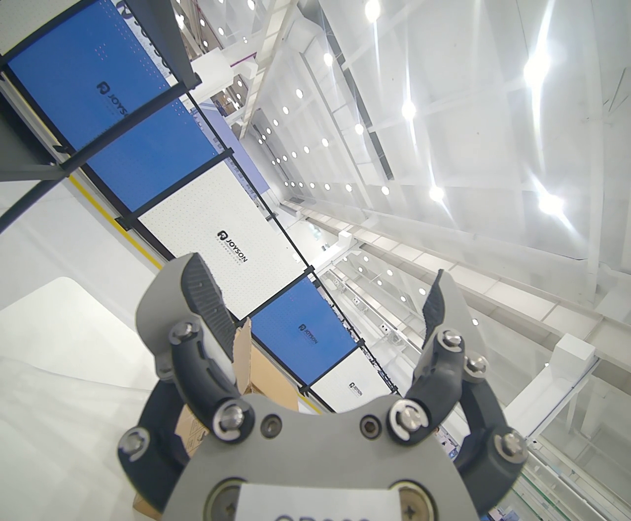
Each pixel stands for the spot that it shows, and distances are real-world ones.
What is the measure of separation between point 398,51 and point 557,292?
990.3 cm

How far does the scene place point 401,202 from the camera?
11677mm

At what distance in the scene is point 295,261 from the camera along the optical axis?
275.7cm

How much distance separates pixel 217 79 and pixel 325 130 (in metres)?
5.633

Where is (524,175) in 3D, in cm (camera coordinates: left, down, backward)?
(-638.4, -268.0, -711.3)

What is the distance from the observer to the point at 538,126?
6.101 metres

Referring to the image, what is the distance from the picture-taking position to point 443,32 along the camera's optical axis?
626.9 centimetres

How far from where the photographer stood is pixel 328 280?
555.82 inches

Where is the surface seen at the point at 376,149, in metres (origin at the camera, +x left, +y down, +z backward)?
(-2.573, -5.232, -11.043)

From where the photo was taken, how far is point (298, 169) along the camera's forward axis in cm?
1578.3

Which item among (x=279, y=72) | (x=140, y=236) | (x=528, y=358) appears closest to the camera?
(x=140, y=236)

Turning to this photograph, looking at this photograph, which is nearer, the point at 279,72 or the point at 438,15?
the point at 438,15

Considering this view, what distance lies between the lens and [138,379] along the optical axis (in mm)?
491

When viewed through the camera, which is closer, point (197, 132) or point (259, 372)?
point (259, 372)

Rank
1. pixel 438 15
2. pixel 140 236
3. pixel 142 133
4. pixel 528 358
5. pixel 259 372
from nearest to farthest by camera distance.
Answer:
pixel 259 372, pixel 142 133, pixel 140 236, pixel 438 15, pixel 528 358

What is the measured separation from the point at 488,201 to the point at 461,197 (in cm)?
101.4

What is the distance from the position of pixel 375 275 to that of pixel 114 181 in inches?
515.02

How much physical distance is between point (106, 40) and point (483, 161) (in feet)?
31.770

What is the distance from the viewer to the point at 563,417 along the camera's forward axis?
764.1 cm

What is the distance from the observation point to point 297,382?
10.815ft

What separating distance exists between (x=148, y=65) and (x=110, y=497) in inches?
100.43

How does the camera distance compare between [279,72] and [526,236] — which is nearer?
[526,236]

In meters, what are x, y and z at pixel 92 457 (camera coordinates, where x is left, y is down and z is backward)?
(0.350, 0.300, -0.320)
